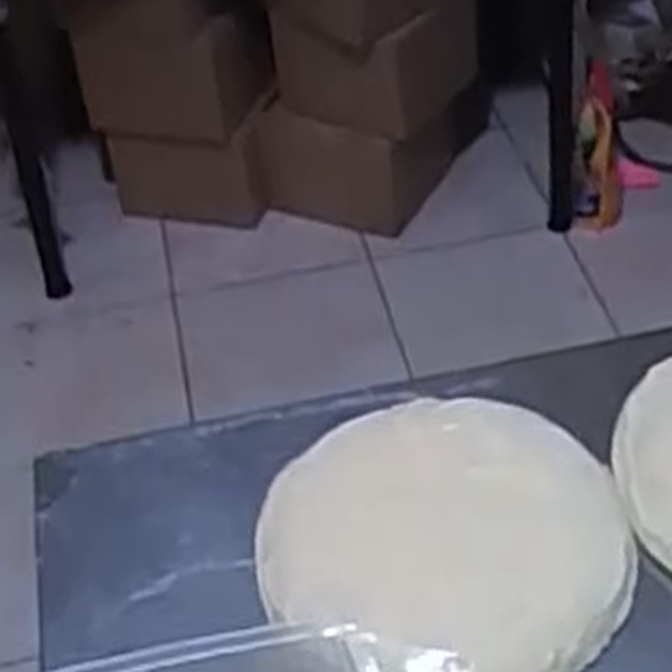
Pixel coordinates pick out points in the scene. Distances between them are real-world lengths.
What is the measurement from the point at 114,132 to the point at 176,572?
4.743 ft

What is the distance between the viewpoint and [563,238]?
6.793 ft

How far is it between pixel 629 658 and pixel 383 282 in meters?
1.39

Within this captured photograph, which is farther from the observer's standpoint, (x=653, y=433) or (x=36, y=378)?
(x=36, y=378)

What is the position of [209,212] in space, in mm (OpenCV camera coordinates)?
(-200, -195, 2204)

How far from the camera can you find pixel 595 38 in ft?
6.68

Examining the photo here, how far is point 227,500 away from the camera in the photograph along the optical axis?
79.1 cm

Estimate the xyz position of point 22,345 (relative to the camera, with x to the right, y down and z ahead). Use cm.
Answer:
(-44.3, 1.2, 201.1)

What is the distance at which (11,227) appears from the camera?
2119 mm

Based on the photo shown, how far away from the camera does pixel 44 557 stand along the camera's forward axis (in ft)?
2.59

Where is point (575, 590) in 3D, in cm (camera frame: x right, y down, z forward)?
(12.2, 12.9, 71.6)

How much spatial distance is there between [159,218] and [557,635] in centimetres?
156.1

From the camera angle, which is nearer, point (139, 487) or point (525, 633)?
point (525, 633)

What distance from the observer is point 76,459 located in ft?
2.73

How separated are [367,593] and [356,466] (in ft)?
0.26

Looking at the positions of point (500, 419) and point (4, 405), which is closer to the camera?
point (500, 419)

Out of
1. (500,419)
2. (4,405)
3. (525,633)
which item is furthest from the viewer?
(4,405)

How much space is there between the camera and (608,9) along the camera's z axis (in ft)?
7.38

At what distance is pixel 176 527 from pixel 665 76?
1652 mm

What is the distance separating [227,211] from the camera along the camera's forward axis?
220.0cm

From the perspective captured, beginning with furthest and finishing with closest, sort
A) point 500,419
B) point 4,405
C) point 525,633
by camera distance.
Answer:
point 4,405, point 500,419, point 525,633

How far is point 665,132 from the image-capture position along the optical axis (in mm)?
2336

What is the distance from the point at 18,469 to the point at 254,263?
1.616 feet
